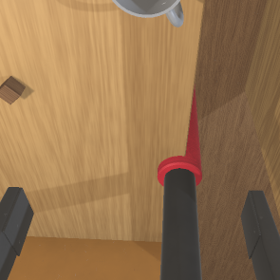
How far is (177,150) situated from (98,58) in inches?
9.21

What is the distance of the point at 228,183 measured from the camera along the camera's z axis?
6.102ft

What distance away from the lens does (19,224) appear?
0.135 m

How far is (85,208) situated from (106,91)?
0.350 meters

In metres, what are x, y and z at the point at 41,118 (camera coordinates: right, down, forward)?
(-0.173, -0.039, 0.587)

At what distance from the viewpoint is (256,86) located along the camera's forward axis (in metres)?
1.210

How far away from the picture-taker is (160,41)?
0.463 metres

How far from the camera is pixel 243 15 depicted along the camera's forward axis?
1169 mm

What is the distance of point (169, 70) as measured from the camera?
1.628 ft

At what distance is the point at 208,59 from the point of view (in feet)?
4.293

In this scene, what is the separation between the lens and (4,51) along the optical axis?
49.8 cm

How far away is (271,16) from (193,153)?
0.709 metres

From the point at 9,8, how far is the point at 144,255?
0.643 meters

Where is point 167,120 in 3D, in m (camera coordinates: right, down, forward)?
(0.049, -0.033, 0.568)

